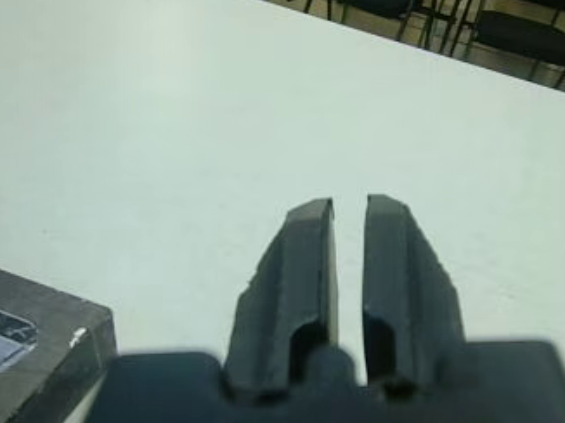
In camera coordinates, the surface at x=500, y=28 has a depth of 210.7 centimetres.
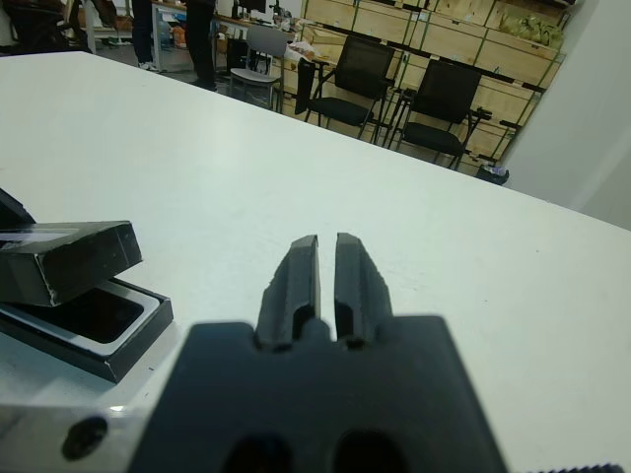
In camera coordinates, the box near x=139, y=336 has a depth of 16.4 centimetres.
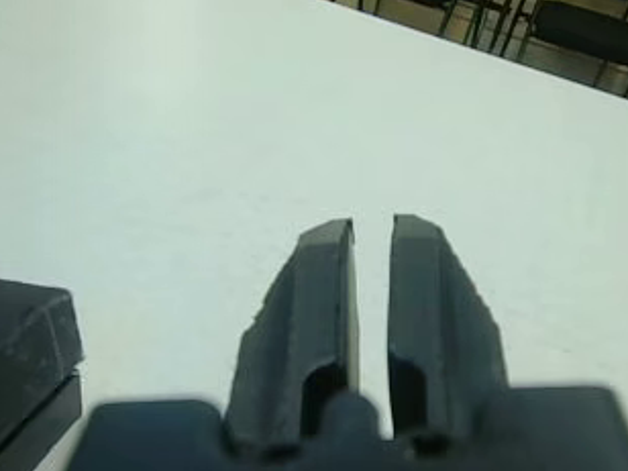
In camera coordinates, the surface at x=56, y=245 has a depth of 27.1 centimetres.
